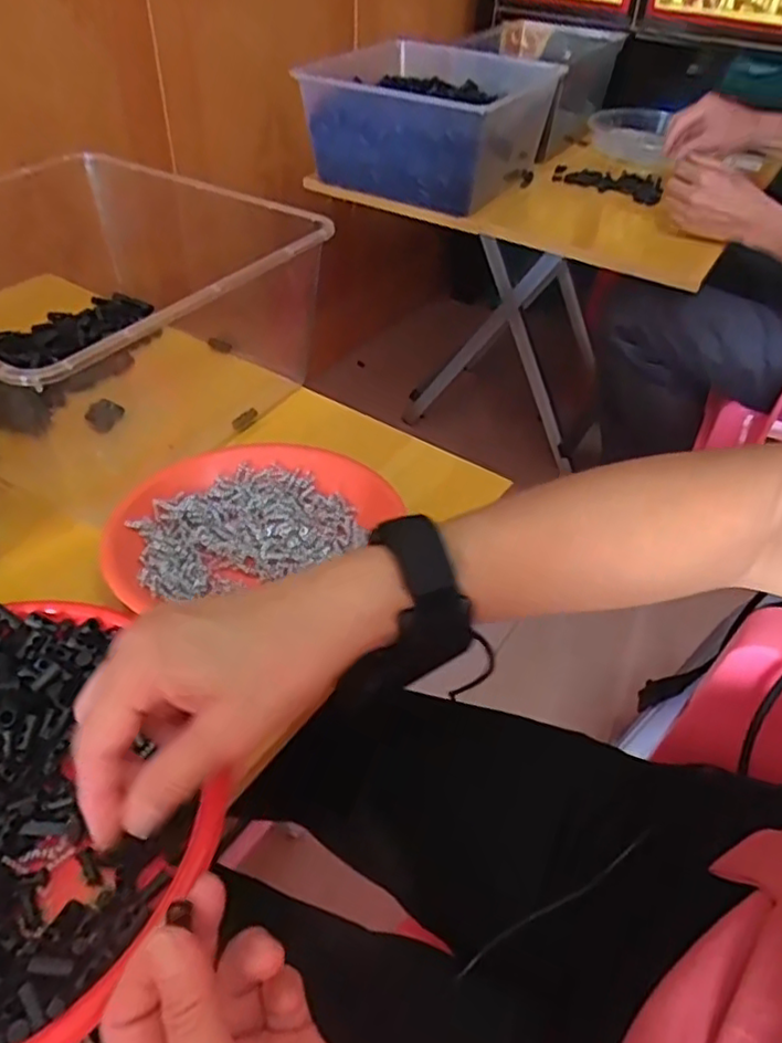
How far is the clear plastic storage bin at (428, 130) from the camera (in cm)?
101.8
